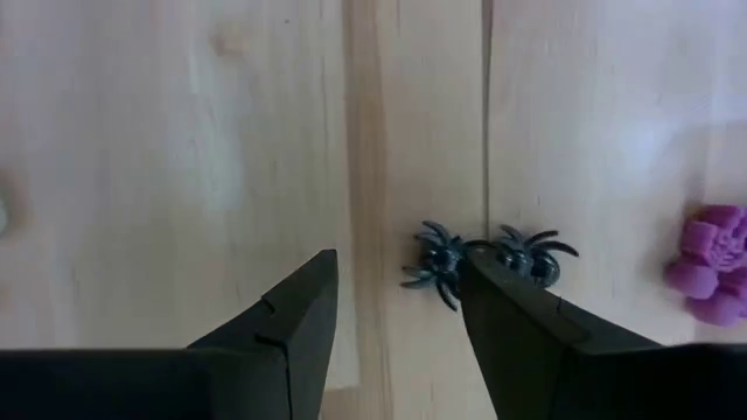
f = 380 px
Robot, is the purple trinket seen at (x=706, y=267) under 200 millimetres from your finger tips? Return a boolean. Answer: True
What left-right shift would put the TCP in line with the black spider seen at (x=434, y=263)? I need it in mm. Answer: Right: 10 millimetres
